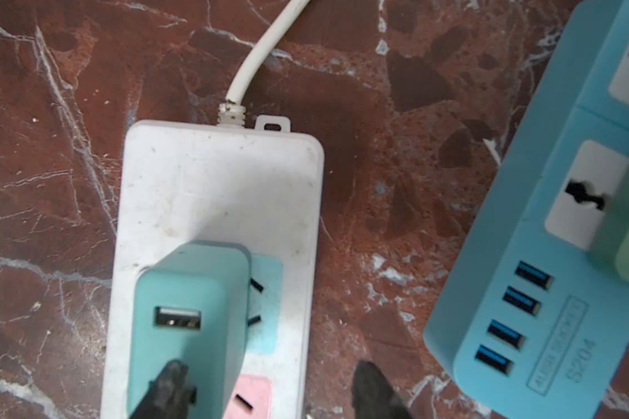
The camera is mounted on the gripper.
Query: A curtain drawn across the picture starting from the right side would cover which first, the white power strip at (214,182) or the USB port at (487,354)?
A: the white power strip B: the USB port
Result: B
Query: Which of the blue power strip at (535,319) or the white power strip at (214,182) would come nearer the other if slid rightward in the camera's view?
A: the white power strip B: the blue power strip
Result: A
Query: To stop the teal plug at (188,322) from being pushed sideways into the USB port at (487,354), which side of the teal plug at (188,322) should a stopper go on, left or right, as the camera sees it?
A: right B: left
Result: A
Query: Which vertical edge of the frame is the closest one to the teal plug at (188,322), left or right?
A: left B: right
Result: A
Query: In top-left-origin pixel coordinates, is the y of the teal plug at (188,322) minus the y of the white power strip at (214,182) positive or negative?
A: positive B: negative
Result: A
